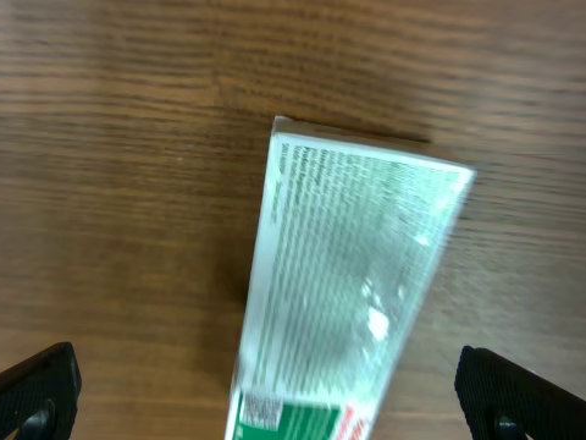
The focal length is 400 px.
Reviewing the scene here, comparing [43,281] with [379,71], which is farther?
[43,281]

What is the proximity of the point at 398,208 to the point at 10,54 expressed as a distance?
114 mm

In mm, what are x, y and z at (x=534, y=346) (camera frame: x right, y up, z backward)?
(95, -50, -159)

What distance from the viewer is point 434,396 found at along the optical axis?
16.9 cm

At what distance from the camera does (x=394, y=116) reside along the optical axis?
0.118 metres

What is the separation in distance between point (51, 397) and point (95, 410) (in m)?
0.104

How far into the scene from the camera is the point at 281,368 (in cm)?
12.4

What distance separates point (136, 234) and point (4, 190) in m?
0.043

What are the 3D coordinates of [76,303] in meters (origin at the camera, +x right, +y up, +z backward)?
(-0.080, -0.031, -0.143)

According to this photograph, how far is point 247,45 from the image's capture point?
0.353 ft

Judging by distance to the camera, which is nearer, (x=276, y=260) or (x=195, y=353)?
(x=276, y=260)

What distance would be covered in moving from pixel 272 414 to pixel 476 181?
0.333 feet

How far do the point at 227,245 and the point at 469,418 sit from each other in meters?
0.084

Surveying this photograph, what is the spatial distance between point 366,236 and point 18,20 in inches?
4.33

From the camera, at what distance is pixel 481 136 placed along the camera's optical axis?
121 mm

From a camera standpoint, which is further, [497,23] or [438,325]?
[438,325]

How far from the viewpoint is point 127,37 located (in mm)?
105

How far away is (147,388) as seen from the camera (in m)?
0.163

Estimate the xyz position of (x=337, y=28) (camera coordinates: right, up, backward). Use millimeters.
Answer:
(12, 52, -107)

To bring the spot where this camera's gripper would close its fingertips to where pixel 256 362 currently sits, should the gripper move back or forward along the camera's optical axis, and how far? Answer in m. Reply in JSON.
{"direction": "forward", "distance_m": 0.028}

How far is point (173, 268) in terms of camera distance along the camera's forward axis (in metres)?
0.138

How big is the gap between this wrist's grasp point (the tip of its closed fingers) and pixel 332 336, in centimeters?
3.0

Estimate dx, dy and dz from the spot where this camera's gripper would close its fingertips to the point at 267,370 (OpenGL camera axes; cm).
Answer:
(-0.4, -1.3, -3.0)

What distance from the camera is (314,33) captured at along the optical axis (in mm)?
107

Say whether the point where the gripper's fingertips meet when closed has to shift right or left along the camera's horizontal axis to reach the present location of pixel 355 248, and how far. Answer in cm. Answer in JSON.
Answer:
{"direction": "right", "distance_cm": 2.1}
